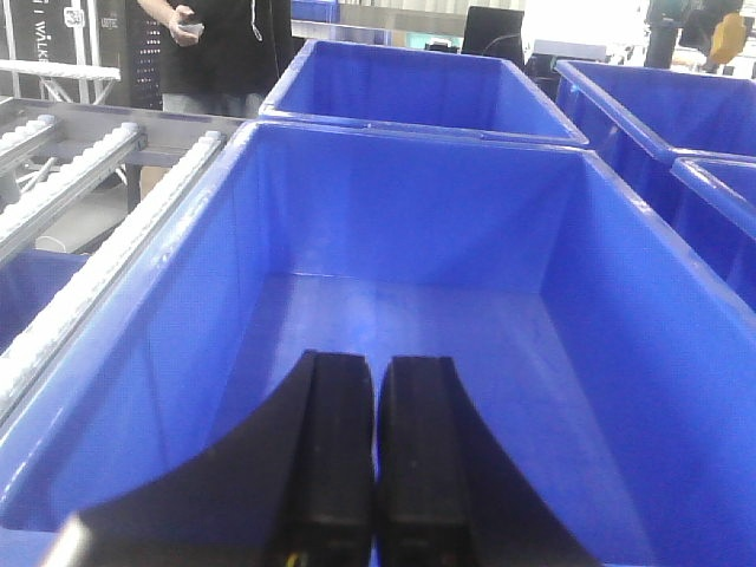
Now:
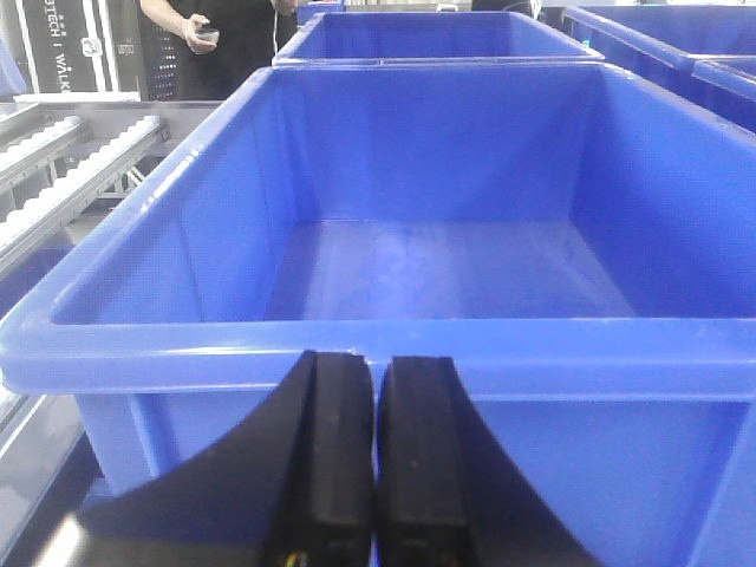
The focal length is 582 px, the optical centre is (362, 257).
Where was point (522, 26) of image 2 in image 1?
[512, 81]
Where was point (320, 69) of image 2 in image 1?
[306, 128]
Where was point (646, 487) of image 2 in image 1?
out of view
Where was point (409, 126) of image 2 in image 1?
[390, 192]
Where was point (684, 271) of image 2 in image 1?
[643, 392]
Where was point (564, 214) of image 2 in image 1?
[534, 289]
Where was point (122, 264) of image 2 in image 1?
[80, 414]
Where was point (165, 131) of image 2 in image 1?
[143, 140]
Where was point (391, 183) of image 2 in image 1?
[367, 244]
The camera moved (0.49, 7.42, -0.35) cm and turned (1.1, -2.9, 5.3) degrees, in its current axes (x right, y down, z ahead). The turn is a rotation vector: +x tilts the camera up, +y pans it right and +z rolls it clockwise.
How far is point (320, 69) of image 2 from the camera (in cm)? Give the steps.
In image 1: (306, 128)
Lens distortion: small
With the camera's turn undone = (306, 128) rotated by (-1.1, 2.9, -5.3) degrees = (325, 144)
Shift in y = 144 − 69 = 75 px
Pixels from centre = 144 − 257 = -113 px
Depth = (focal length × move down − pixels from centre × move ahead) ÷ shift = (582 × 7.42 − (-113) × (-0.35)) ÷ 75 = (4318.44 − 39.55) ÷ 75 = 4278.89 ÷ 75 = 57.1 cm
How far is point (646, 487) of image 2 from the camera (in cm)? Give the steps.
In image 1: out of view, so can't triangulate
Depth ≈ 20.6 cm
